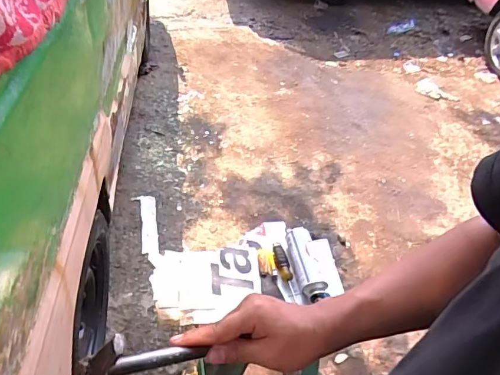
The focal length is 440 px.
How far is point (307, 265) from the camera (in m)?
1.073
